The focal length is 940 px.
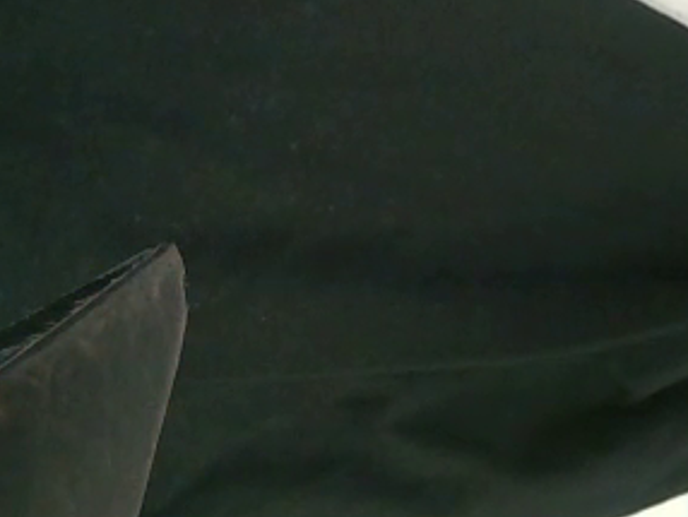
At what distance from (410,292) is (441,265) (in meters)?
0.014

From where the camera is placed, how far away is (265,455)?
0.919ft

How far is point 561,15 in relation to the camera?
0.295 metres

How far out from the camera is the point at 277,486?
0.285 meters

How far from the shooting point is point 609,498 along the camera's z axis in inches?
15.80

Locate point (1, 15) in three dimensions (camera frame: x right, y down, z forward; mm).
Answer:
(-67, -48, 190)

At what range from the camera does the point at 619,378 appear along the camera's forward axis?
0.383 m

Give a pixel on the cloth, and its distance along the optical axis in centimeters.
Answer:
[289,176], 25.1 centimeters

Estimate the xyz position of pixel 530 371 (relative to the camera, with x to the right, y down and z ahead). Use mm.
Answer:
(69, 41, 346)

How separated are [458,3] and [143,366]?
0.167 meters

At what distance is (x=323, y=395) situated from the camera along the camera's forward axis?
286 mm

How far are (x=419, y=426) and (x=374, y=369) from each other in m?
0.035

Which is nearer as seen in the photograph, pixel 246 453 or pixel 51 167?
pixel 51 167

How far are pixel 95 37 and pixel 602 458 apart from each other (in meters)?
0.267

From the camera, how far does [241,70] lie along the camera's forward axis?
23.1 cm

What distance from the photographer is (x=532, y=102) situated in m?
0.300

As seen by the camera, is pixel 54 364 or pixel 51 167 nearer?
pixel 54 364

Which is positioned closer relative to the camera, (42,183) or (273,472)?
(42,183)
